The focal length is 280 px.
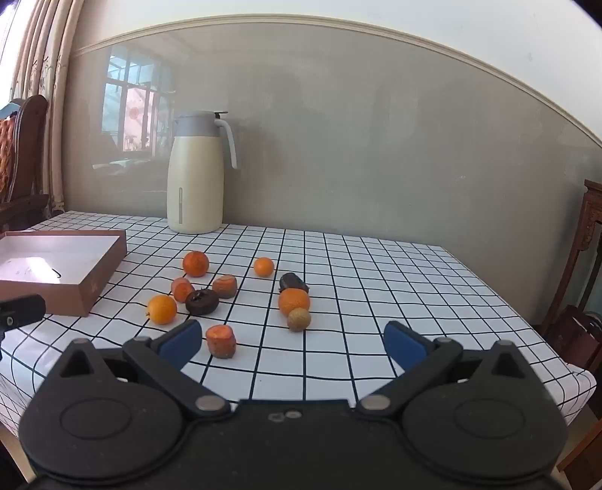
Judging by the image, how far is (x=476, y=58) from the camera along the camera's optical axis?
51.0cm

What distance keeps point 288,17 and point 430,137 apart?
47.3 cm

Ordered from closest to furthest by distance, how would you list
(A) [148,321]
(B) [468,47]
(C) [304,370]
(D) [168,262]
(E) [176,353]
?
(E) [176,353] < (C) [304,370] < (A) [148,321] < (D) [168,262] < (B) [468,47]

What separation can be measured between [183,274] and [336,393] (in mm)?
298

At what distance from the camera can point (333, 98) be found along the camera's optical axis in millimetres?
592

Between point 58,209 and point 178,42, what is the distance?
639mm

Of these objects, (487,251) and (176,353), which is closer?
(176,353)

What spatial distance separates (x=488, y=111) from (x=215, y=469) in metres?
0.884

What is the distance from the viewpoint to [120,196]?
69.2 cm

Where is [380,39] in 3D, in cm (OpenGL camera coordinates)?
(21.6, 54.4, -52.5)

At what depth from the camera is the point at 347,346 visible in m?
0.297

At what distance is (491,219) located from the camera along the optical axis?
0.671 meters

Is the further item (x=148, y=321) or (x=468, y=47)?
(x=468, y=47)

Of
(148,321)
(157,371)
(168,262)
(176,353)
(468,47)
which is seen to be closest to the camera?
(157,371)

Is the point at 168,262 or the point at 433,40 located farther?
the point at 433,40

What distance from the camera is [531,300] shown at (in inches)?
29.70

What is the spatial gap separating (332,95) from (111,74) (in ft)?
2.127

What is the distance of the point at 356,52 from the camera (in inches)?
21.44

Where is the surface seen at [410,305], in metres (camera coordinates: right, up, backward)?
(0.175, -0.073, -0.394)

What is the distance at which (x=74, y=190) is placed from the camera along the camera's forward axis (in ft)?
2.255

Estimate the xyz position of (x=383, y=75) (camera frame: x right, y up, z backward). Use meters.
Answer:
(0.221, 0.444, -0.562)

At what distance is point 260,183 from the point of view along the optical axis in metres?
0.671
